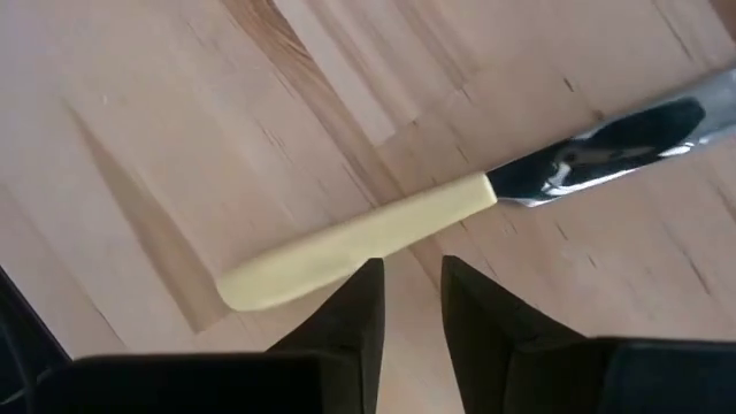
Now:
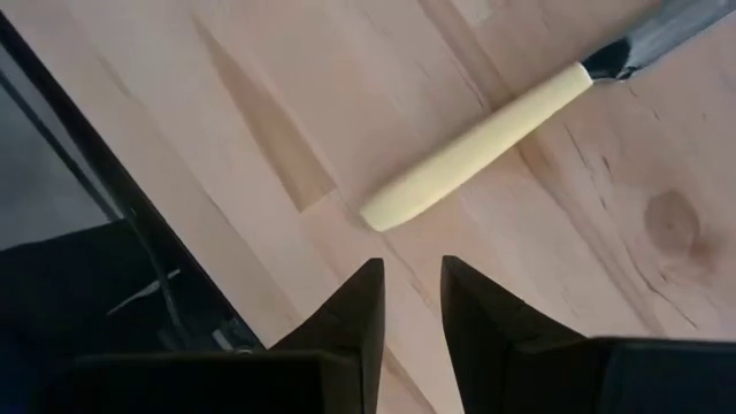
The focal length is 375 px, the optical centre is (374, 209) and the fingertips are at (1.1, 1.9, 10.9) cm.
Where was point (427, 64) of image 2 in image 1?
[321, 174]
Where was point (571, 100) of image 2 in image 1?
[474, 213]
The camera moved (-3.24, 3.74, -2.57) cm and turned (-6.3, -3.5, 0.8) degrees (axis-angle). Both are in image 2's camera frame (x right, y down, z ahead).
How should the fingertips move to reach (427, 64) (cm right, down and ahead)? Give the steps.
In image 1: (321, 174)
Lens distortion: small
Without the rotation = (321, 174) rotated by (6.3, 3.5, -0.8) degrees = (343, 133)
Disparity in x = 343 - 427 = -84 px
Pixels from centre = 343 - 374 = -31 px
Depth = (focal length * move right - pixels from centre * move ahead) / disparity = (375 * (-3.24) - (-31) * (-2.57)) / (-84) = (-1215 - 79.67) / (-84) = -1294.67 / (-84) = 15.4 cm
Right of the camera = (x - centre x) * depth / focal length = (427 - 374) * 15.4 / 375 = 2.2 cm
Down from the camera = (y - centre y) * depth / focal length = (64 - 209) * 15.4 / 375 = -6.0 cm
From the fingertips = (right, down, depth) - fingertips = (2.2, -6.0, 15.4) - (1.1, 1.9, 10.9) = (1.1, -7.9, 4.5) cm
If I closed now, would that point be between the fingertips? no
